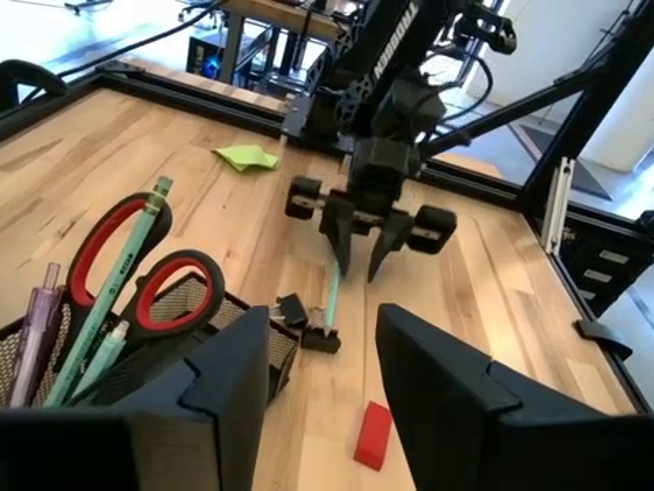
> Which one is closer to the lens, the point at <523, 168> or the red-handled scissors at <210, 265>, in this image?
red-handled scissors at <210, 265>
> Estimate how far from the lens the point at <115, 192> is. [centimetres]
47.0
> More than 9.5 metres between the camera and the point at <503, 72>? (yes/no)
No.
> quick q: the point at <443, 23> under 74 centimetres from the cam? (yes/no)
Yes.
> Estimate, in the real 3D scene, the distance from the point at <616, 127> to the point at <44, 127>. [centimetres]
495.4
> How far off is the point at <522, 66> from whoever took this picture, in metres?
4.453
